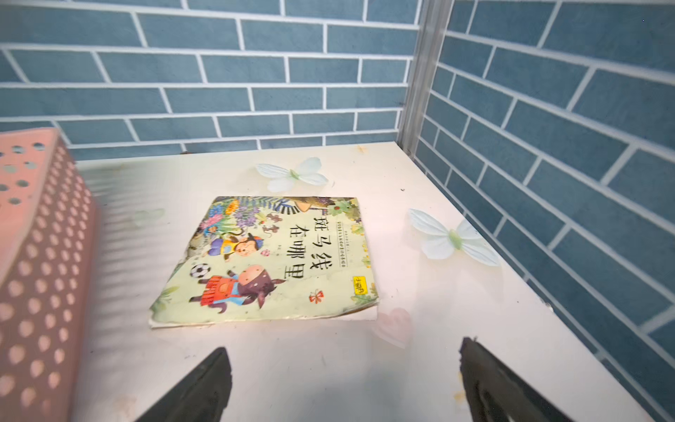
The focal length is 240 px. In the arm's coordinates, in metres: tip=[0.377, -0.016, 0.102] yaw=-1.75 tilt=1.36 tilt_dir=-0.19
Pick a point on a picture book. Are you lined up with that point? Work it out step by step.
Picture book: pixel (270, 262)
Spot straight below the gripper: below the picture
Error right in the picture ≈ -0.067 m
Error up in the picture ≈ 0.116 m
Picture right, in the arm's axes = (cos(yaw), sin(yaw)) = (cos(-1.75), sin(-1.75)) = (-0.178, -0.984)
Picture up, in the arm's axes = (-sin(yaw), cos(yaw)) = (0.984, -0.178)
Move = error right · picture right + error up · picture up = -0.067 · (-0.178, -0.984) + 0.116 · (0.984, -0.178) = (0.126, 0.045) m
Goal = tip + move = (0.377, -0.016) + (0.126, 0.045) = (0.503, 0.029) m
Length of the move = √(0.126² + 0.045²) = 0.134 m
Lined up (within 0.02 m)? 0.134 ≥ 0.02, so no
